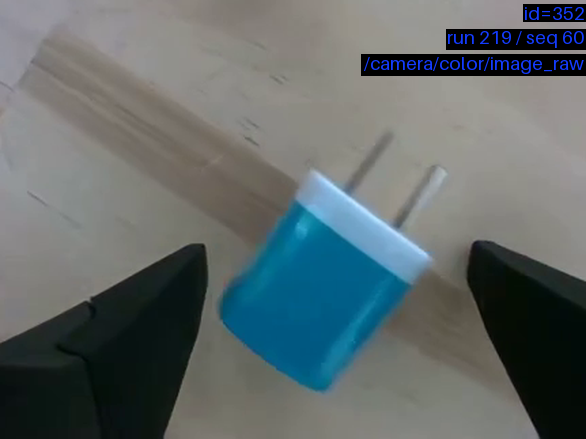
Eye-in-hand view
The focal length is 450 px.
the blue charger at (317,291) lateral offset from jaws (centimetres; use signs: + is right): -0.9
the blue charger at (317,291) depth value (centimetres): 9.1
